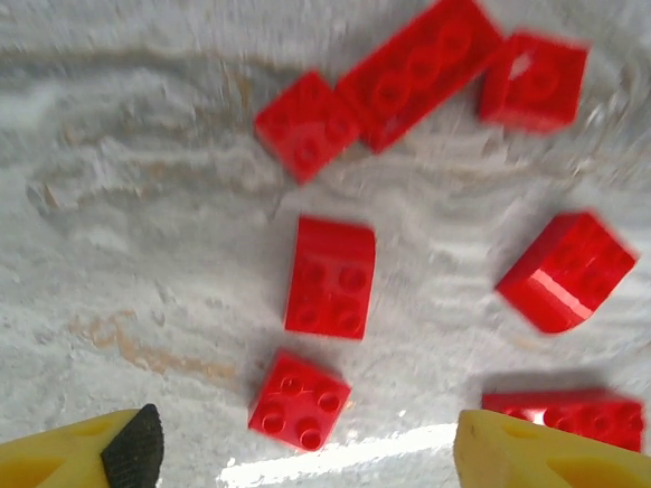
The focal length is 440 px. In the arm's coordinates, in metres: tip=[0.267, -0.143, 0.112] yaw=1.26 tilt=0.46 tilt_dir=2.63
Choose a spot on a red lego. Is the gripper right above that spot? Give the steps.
Red lego: pixel (575, 263)
Where the gripper would land: (284, 358)
Error right in the picture ≈ 0.122 m
Error up in the picture ≈ 0.038 m
Picture right, in the arm's axes = (cos(yaw), sin(yaw)) = (cos(1.26), sin(1.26)) = (0.306, 0.952)
Picture up, in the arm's axes = (-sin(yaw), cos(yaw)) = (-0.952, 0.306)
Move = error right × picture right + error up × picture up = 0.122 × (0.306, 0.952) + 0.038 × (-0.952, 0.306) = (0.001, 0.128) m
Goal = tip + move = (0.267, -0.143) + (0.001, 0.128) = (0.268, -0.015) m
Distance to move = √(0.001² + 0.128²) = 0.128 m
Lined up (within 0.02 m)? 0.128 ≥ 0.02, so no
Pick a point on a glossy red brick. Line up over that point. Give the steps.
Glossy red brick: pixel (299, 403)
Where the gripper would land: (284, 358)
Error right in the picture ≈ 0.006 m
Error up in the picture ≈ -0.017 m
Picture right, in the arm's axes = (cos(yaw), sin(yaw)) = (cos(1.26), sin(1.26)) = (0.306, 0.952)
Picture up, in the arm's axes = (-sin(yaw), cos(yaw)) = (-0.952, 0.306)
Move = error right × picture right + error up × picture up = 0.006 × (0.306, 0.952) + (-0.017) × (-0.952, 0.306) = (0.018, 0.001) m
Goal = tip + move = (0.267, -0.143) + (0.018, 0.001) = (0.285, -0.142) m
Distance to move = √(0.018² + 0.001²) = 0.018 m
Lined up before moving (within 0.02 m)? 0.018 < 0.02, so yes
